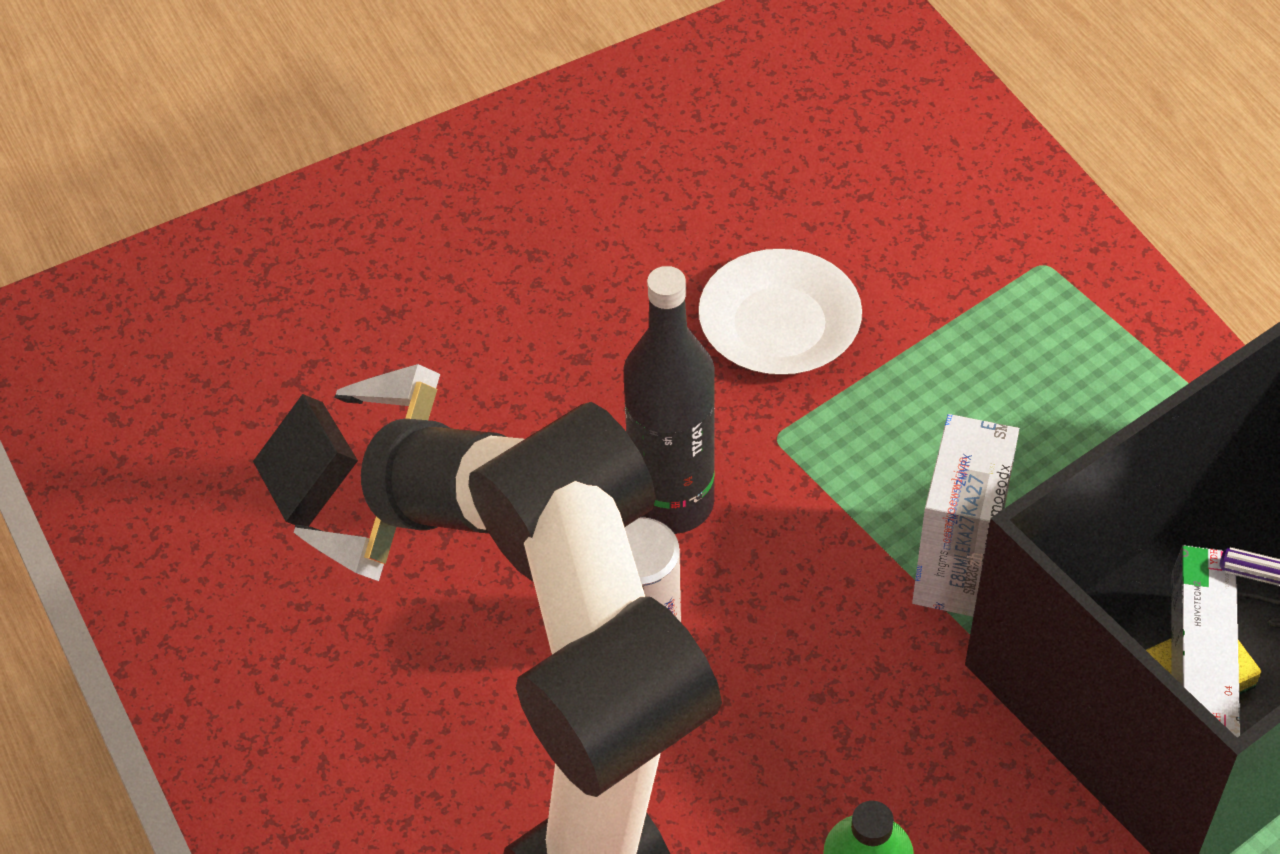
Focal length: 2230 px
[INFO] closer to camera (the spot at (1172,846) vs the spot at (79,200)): the spot at (1172,846)
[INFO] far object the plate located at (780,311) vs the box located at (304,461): the plate
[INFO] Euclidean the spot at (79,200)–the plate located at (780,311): 1.39 m
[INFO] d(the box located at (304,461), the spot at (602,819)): 0.38 m
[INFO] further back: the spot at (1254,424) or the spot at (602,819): the spot at (1254,424)
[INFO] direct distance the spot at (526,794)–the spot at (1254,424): 0.70 m
